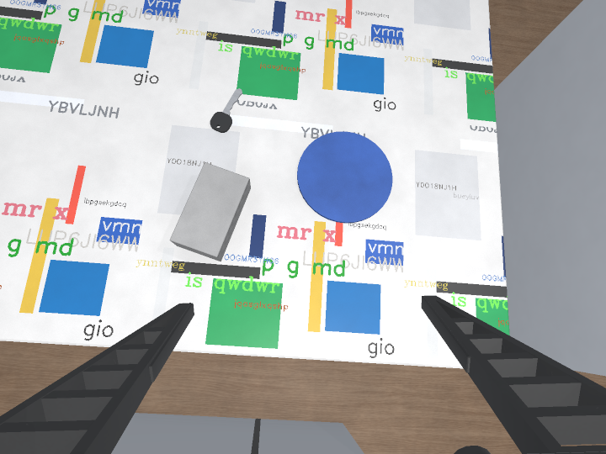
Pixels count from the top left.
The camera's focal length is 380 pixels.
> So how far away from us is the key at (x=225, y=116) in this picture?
399 mm
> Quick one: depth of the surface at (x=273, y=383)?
1156 mm
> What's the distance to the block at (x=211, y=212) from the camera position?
347 mm
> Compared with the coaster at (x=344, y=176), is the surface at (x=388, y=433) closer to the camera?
No
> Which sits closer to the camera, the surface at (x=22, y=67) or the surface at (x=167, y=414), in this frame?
The surface at (x=22, y=67)
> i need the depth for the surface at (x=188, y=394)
1127 mm
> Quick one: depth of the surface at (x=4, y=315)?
338 mm
